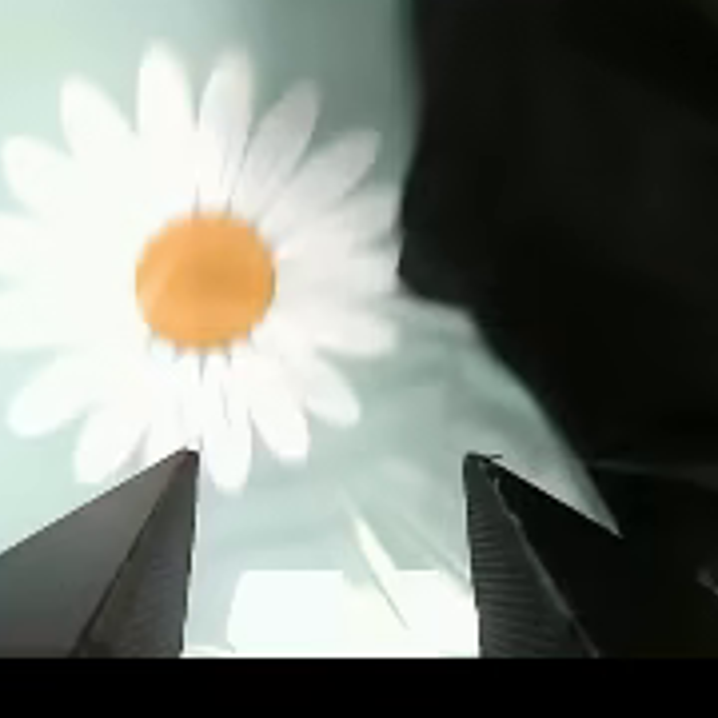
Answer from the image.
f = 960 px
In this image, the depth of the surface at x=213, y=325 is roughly 0.251 meters.
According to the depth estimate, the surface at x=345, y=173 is 0.258 meters from the camera.
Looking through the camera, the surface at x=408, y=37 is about 0.255 meters away.
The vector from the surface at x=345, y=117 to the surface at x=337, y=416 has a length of 0.083 meters.
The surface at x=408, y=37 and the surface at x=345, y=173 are 0.040 meters apart.
